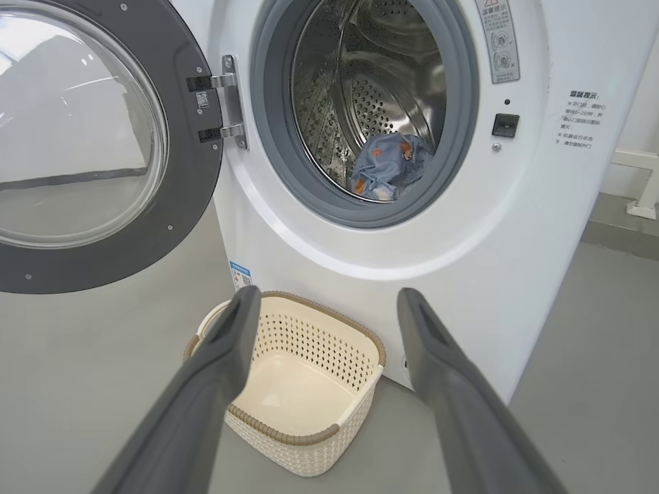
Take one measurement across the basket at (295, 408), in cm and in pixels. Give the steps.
True size ≈ 24.0 cm
Opposite edges: (276, 462), (330, 310)
Apparent size = √((330 − 276)² + (462 − 310)²) = 161 px
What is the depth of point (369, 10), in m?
0.68
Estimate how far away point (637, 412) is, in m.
0.53
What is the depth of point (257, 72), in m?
0.50
